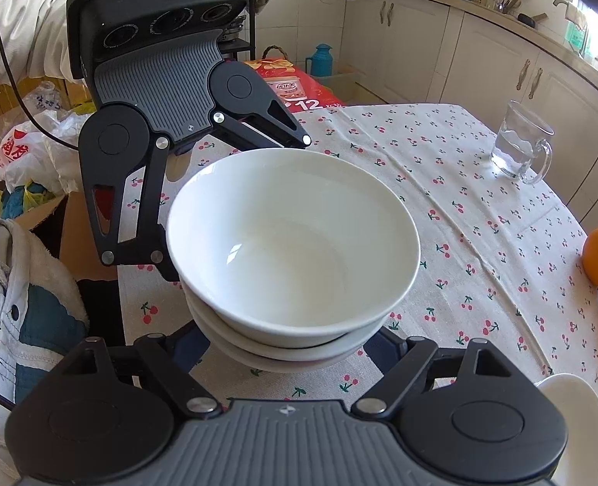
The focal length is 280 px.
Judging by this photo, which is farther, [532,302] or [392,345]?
[532,302]

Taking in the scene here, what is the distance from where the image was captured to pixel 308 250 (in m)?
0.147

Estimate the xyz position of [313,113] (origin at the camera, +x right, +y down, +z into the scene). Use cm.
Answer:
(2.1, -17.3, 35.6)

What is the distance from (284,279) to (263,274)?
0.010 meters

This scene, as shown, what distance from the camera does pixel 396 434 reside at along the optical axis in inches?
1.76

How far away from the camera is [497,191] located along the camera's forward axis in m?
0.302

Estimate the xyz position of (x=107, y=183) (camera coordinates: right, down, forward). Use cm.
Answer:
(-9.7, -3.2, 12.2)

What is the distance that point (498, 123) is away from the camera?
884mm

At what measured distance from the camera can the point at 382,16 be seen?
1142 millimetres

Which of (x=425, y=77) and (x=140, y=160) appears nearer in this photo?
(x=140, y=160)

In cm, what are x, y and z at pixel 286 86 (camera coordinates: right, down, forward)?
(-2.0, -29.2, 48.0)

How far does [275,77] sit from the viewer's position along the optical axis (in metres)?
0.509

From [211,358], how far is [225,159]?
119 mm

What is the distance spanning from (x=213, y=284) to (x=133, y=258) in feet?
0.174

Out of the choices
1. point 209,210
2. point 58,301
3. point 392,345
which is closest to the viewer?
point 392,345

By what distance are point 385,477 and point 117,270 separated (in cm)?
22.6

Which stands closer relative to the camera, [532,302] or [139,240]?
[139,240]

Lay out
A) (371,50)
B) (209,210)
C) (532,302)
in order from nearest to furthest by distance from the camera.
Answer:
(209,210)
(532,302)
(371,50)

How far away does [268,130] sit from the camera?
0.607 ft

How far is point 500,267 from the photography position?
22.7cm

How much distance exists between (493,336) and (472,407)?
0.609 ft

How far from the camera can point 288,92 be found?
0.462 meters

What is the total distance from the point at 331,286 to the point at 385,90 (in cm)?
162.4
